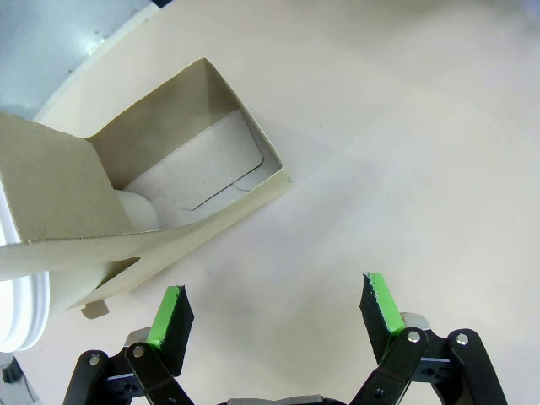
How far off is the carrier at <169, 169> from whoever took this picture in m?
0.258

Quick check: how far is the point at <63, 157> from the carrier at <169, 169> in m?
0.129

Who is nearer to the camera, the point at <427, 176> or the point at <151, 33>?
point at <427, 176>

Compared with the point at <508, 112>, is the point at <63, 157> farther from the camera? Return a boolean.
false

What distance is there between the point at <445, 105> and the point at <508, 112> in m?
0.076

How far from the point at <507, 151> is the point at <427, 176> in m?
0.097

Determine the distance from the point at <326, 222> to the point at <151, 33>. Give it in m.
0.266

Depth reading at the point at <445, 105> in m?
0.234

